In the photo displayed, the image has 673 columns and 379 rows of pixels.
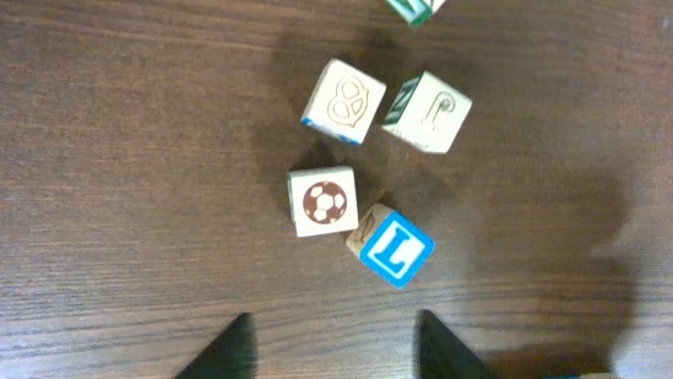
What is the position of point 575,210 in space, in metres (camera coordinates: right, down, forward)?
(0.154, 0.014, 0.254)

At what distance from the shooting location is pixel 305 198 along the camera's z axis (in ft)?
0.623

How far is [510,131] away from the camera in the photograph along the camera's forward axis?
0.790ft

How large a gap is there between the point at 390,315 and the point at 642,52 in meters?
0.233

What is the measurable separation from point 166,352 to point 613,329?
288 mm

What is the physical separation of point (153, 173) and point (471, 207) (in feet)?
0.593

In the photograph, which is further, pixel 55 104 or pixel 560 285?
pixel 560 285

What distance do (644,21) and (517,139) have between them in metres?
0.115

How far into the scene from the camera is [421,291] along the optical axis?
24.0 centimetres

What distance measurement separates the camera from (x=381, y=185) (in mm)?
229

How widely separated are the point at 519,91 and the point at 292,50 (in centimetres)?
13.7

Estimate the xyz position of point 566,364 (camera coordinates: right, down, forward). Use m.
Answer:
(0.156, 0.119, 0.265)

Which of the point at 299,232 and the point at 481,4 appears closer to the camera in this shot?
the point at 299,232

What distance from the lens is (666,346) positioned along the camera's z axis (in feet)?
0.914

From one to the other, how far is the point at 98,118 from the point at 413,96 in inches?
6.19

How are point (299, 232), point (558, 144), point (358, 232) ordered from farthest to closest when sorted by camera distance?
point (558, 144)
point (358, 232)
point (299, 232)

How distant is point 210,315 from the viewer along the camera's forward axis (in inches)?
8.58

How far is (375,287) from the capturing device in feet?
0.768

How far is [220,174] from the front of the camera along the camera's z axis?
8.35 inches

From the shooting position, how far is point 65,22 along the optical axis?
192mm

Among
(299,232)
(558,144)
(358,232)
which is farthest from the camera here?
(558,144)

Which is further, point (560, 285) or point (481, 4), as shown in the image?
point (560, 285)

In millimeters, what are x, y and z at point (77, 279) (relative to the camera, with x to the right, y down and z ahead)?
(-133, 46, 204)
